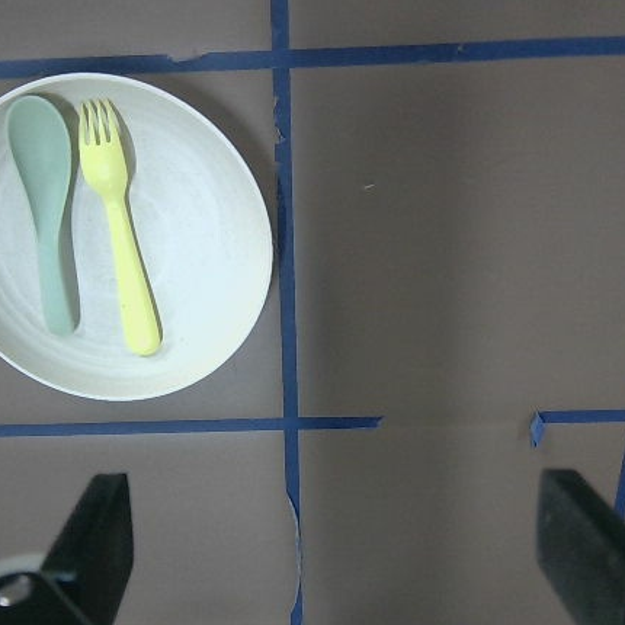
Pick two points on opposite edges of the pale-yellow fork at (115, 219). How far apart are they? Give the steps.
Actual size ≈ 15.7 cm
Edges: (95, 101), (140, 355)
Apparent size = √((140 - 95)² + (355 - 101)²) = 258 px
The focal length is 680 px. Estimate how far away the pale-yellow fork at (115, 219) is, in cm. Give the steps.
Depth = focal length · actual size / apparent size = 680 · 15.7 / 258 = 41.4 cm
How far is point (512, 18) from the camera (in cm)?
37.3
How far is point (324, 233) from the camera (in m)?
0.422
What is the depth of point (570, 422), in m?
0.470
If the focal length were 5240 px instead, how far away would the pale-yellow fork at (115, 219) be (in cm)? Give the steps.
Depth = focal length · actual size / apparent size = 5240 · 15.7 / 258 = 318.9 cm
